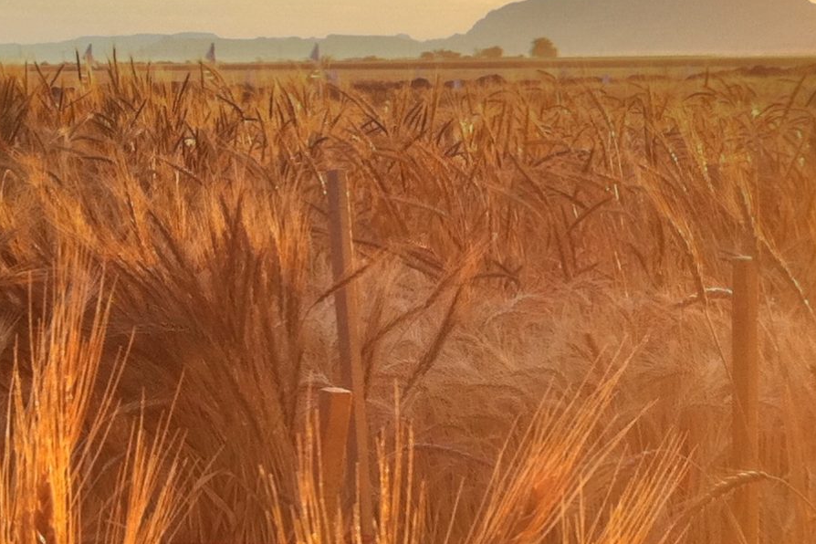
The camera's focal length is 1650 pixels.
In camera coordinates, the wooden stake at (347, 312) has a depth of 2.22 m.
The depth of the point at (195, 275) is 2.37 m.
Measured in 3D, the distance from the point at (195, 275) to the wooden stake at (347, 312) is 0.28 m.
